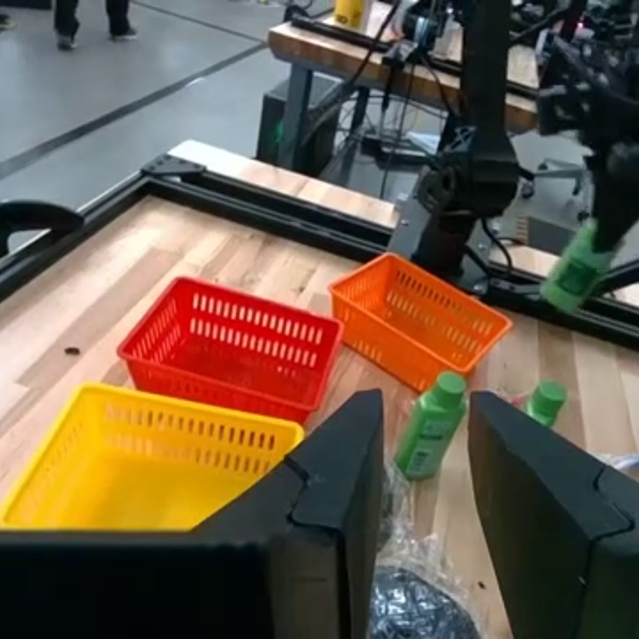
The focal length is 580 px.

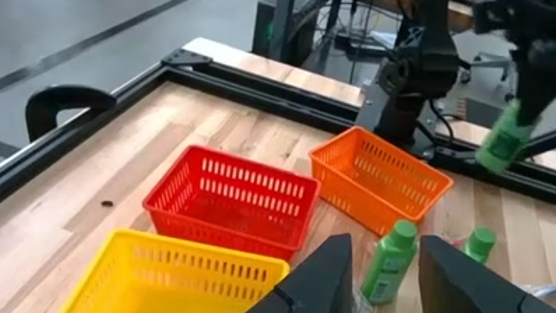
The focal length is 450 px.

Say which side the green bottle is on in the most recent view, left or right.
Right.
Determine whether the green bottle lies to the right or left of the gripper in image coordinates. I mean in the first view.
Right.
